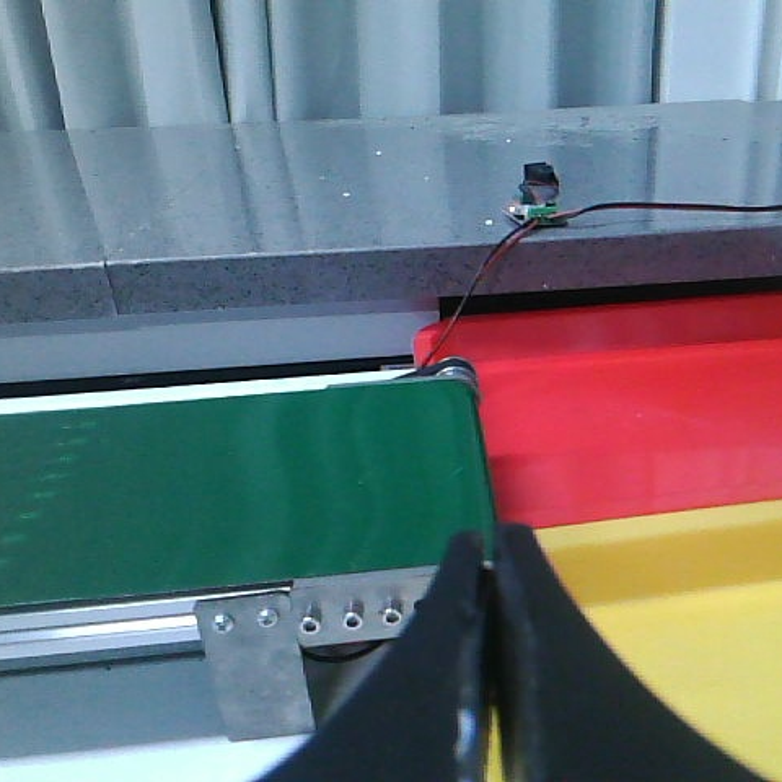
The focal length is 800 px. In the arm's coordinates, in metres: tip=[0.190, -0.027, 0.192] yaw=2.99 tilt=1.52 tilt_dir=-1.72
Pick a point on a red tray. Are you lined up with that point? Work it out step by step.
Red tray: pixel (699, 408)
Going straight down, the gripper lands: below the image
Gap right in the image ≈ 0.125 m
Gap up in the image ≈ 0.380 m
Image right, in the arm's axes = (cos(yaw), sin(yaw)) = (cos(2.99), sin(2.99)) = (-0.989, 0.151)
Image up, in the arm's axes = (-sin(yaw), cos(yaw)) = (-0.151, -0.989)
Move = gap right × image right + gap up × image up = 0.125 × (-0.989, 0.151) + 0.380 × (-0.151, -0.989) = (-0.181, -0.357) m
Target = tip + move = (0.190, -0.027) + (-0.181, -0.357) = (0.009, -0.384) m
Length of the move = √((-0.181)² + (-0.357)²) = 0.400 m
Lined up (within 0.02 m)? 0.400 ≥ 0.02, so no
